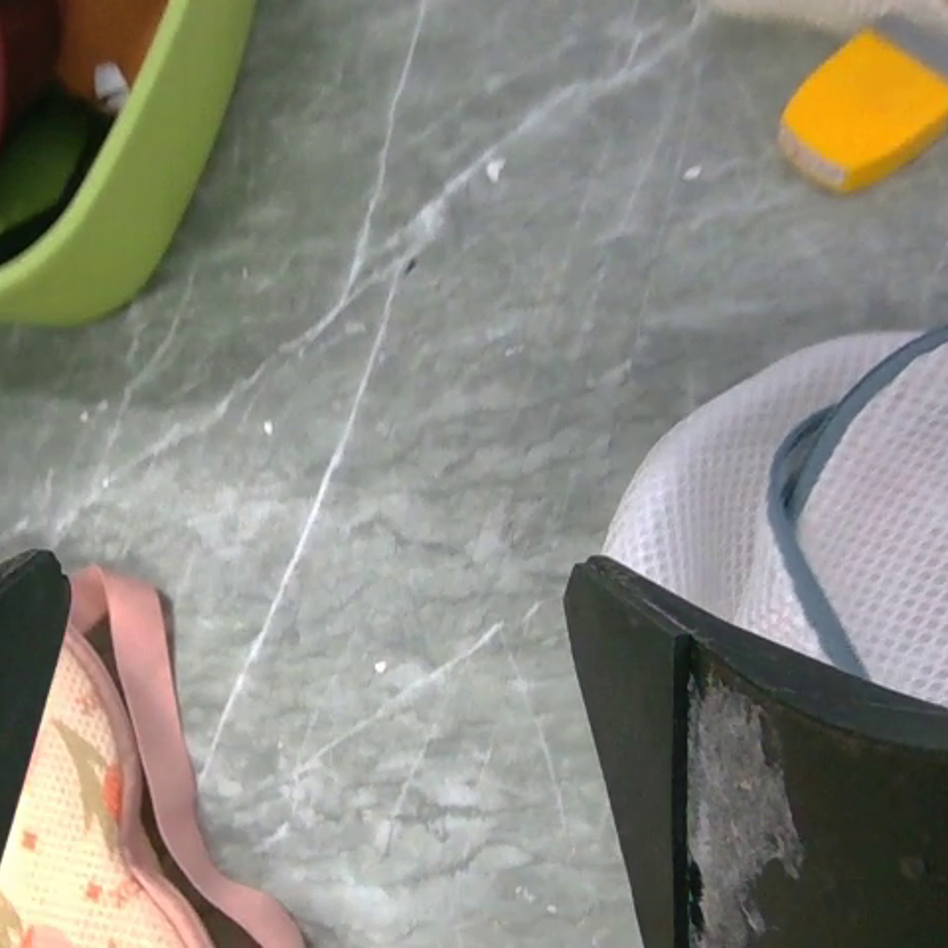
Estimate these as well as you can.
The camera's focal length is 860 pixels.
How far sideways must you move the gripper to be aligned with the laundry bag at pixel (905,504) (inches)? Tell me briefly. For the laundry bag at pixel (905,504): 5.8 inches right.
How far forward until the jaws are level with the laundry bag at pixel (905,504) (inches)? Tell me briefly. 2.0 inches from the fingertips.
